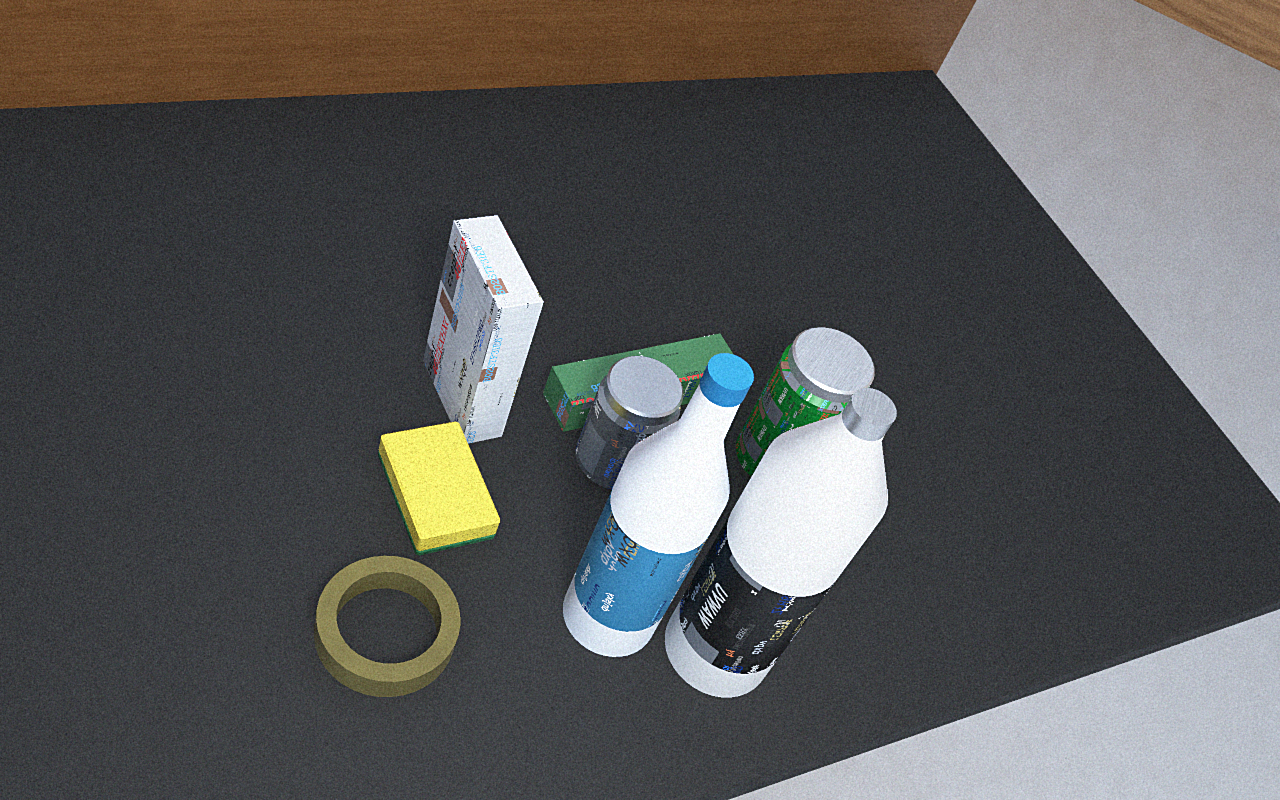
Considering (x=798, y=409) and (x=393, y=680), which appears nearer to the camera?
(x=393, y=680)

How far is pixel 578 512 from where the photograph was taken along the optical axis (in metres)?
1.055

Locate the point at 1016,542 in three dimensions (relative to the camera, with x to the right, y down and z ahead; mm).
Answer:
(350, 133, 1170)

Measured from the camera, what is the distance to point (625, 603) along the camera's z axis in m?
0.918

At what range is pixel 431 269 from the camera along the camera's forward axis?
3.895ft

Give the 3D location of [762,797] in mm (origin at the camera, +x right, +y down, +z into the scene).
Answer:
(168, 544, 1721)

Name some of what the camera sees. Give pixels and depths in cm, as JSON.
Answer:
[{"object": "sponge", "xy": [437, 488], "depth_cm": 99.9}]

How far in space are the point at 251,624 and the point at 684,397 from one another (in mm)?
436

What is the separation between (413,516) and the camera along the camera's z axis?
97.8cm

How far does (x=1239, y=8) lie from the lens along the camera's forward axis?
352.0 cm

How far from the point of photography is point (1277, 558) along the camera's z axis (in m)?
1.252

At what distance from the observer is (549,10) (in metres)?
1.334

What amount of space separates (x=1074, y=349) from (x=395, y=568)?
807 mm

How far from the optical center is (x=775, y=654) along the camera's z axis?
0.942 m

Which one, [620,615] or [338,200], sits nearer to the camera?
[620,615]

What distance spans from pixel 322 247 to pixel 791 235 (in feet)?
1.647

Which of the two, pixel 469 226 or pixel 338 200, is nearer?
pixel 469 226

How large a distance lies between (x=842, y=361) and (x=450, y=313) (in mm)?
327
